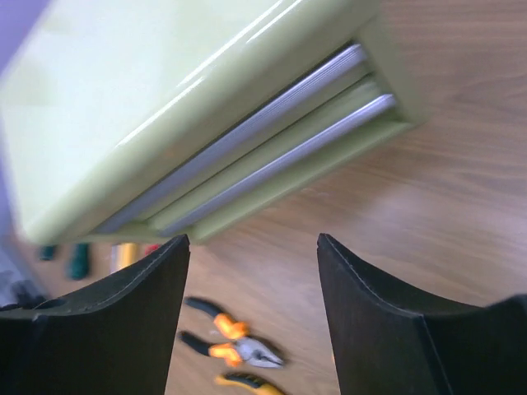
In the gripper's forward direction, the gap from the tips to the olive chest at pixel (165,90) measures 6.9 centimetres.
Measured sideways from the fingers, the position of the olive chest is 4.5 centimetres to the left.
